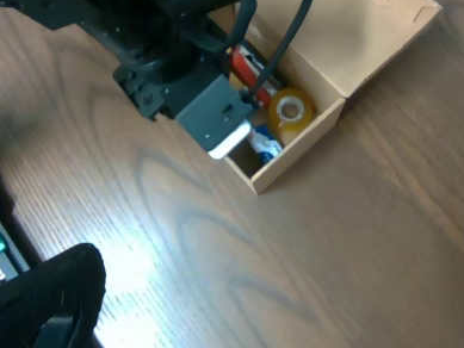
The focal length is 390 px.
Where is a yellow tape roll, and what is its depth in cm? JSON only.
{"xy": [290, 109], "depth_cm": 50.0}
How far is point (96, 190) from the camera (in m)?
0.481
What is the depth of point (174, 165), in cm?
49.0
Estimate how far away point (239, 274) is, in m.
0.454
